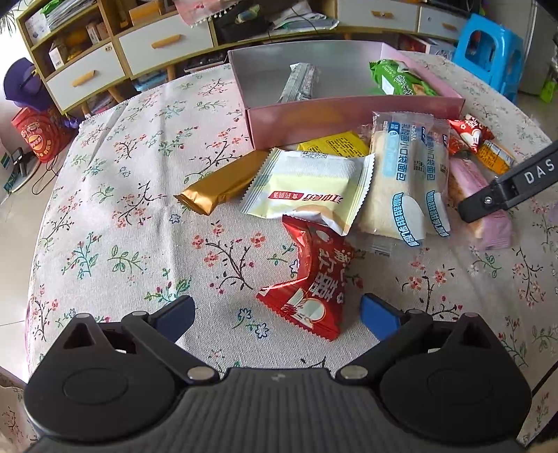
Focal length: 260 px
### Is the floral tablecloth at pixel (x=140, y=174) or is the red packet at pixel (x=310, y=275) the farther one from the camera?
the floral tablecloth

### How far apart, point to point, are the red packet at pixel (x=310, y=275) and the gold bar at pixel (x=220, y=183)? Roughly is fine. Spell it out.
four inches

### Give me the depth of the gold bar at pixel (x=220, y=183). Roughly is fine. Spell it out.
seven inches

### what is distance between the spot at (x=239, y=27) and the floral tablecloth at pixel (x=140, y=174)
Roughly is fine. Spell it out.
thirty-six inches

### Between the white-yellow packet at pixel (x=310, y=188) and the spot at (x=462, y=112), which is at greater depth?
the spot at (x=462, y=112)

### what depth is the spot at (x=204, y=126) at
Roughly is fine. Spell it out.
ten inches

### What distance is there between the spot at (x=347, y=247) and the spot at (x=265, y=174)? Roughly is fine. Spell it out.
three inches

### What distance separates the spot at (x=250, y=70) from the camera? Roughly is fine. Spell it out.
twelve inches

